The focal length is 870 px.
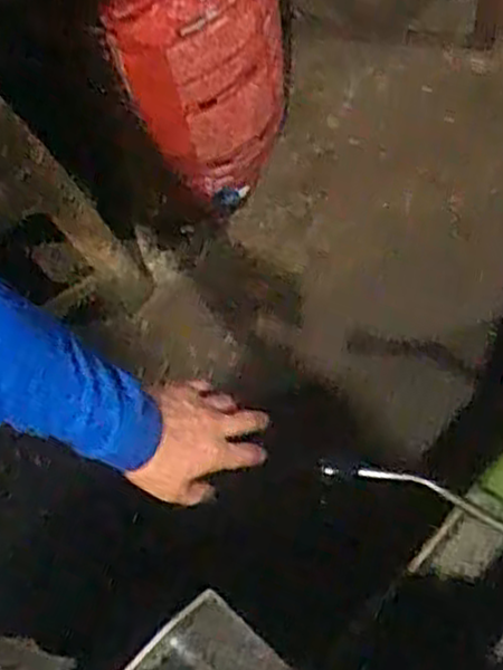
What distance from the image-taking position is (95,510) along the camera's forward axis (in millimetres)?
1012

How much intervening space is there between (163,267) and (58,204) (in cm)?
41.5

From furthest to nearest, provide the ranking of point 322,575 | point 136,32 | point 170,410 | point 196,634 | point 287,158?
point 287,158 → point 136,32 → point 322,575 → point 170,410 → point 196,634

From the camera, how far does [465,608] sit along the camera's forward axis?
100.0 cm

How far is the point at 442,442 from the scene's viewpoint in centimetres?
149.4

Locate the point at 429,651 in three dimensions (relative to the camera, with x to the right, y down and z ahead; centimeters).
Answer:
(20.7, 36.8, 100.2)

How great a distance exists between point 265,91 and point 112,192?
389 mm

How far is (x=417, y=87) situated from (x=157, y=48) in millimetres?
719

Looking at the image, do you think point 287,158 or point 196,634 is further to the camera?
point 287,158

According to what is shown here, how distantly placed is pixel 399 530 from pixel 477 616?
130 millimetres

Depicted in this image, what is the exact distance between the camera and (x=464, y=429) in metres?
1.483

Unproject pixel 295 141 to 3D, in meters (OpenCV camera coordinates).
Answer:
(0.086, -0.378, 1.687)

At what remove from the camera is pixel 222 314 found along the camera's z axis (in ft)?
5.403

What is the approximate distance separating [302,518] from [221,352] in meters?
0.560

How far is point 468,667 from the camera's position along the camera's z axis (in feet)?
3.214

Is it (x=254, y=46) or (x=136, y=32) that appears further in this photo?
(x=254, y=46)

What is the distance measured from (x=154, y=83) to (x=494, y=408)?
768 millimetres

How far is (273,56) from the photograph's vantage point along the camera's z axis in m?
1.466

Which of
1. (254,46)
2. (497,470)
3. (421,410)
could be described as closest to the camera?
(497,470)

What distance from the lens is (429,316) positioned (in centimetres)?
160.3

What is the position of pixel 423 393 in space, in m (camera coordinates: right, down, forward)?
(0.305, 0.104, 1.530)

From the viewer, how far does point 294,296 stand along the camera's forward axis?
1659mm

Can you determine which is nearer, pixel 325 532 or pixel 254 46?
pixel 325 532
